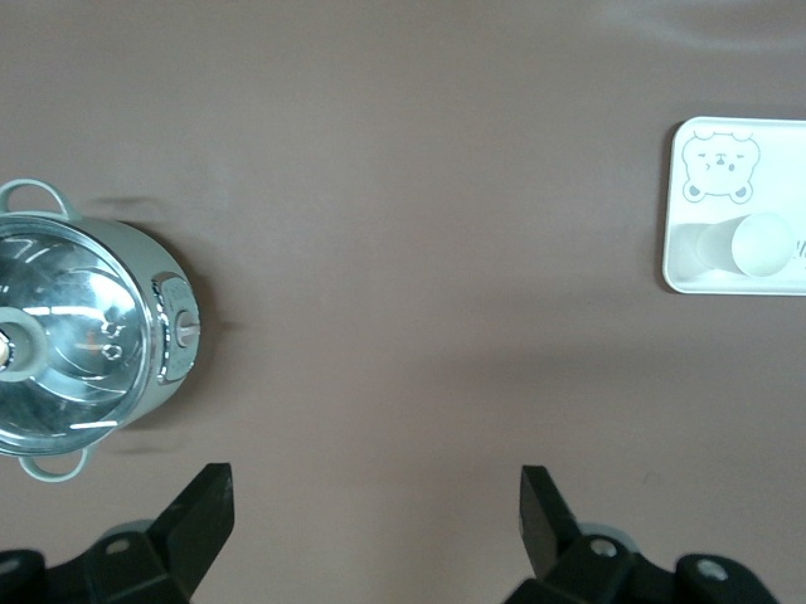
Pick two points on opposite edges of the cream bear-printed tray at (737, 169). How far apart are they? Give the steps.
True size ≈ 22.3 cm
Opposite edges: (733, 294), (737, 119)
Size in pixels = √((737 - 733)² + (294 - 119)²) = 175 px
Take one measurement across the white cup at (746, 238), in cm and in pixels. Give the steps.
True size ≈ 6.6 cm
Opposite edges: (746, 215), (746, 274)
Size in pixels = 274 - 215 = 59 px
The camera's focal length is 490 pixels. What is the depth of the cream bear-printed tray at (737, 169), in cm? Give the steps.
Distance from the camera = focal length × true size / size in pixels = 490 × 22.3 / 175 = 62.4 cm
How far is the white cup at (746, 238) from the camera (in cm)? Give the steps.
Distance from the camera = focal length × true size / size in pixels = 490 × 6.6 / 59 = 54.8 cm
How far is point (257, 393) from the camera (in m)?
0.63
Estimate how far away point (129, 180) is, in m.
0.59
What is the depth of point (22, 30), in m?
0.57
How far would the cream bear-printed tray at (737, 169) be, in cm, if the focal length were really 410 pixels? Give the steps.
Distance from the camera = focal length × true size / size in pixels = 410 × 22.3 / 175 = 52.2 cm
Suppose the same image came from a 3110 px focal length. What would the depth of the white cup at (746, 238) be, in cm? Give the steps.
Distance from the camera = focal length × true size / size in pixels = 3110 × 6.6 / 59 = 347.9 cm
